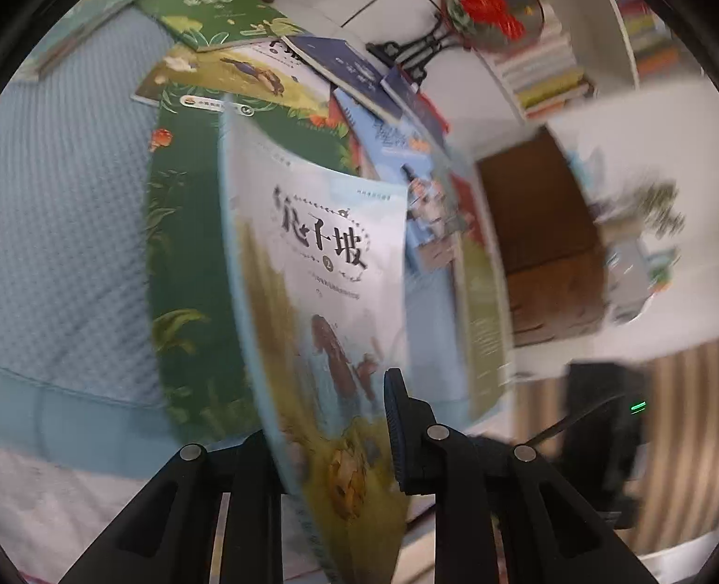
1. How far is the surface at (283, 131) from me, looking through this camera, in mm? A rough figure will do.
188 mm
2. Measure the straight-line distance from the surface at (519, 158) to the surface at (283, 131). Measure in mm. A rough figure will do.
692 mm
3. I want to know how far the surface at (575, 178) is from the camera. Measure in mm. A rough figure will do.
481 mm
4. Of the surface at (401, 477) and the surface at (413, 199), which is a longer way from the camera?
the surface at (413, 199)
5. Between the surface at (413, 199) and the surface at (575, 178), what's the distance, in mm? A rough figure will do.
511 mm
6. Checking: how far is the surface at (477, 195) from my camera right now, in mm? A rough figure will do.
545 mm
7. How far is the surface at (519, 158) from me, looking through this camera, in mm? A rough figure will do.
621 mm
8. How far off is the surface at (211, 219) from whoever took this picture, in mm? A rough figure will do.
139 mm
